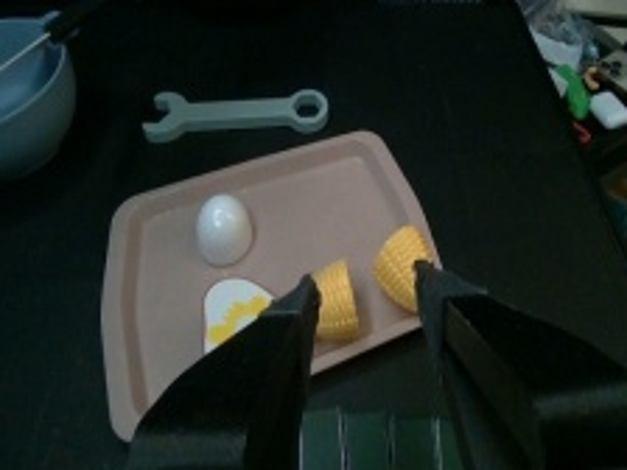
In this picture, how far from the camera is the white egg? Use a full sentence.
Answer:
Along the camera's viewing axis, the white egg is 30.5 centimeters out.
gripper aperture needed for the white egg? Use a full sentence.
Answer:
The white egg is roughly 3.8 centimeters across.
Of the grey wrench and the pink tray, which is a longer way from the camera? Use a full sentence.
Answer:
Comparing the pink tray and the grey wrench, the more distant object is the grey wrench.
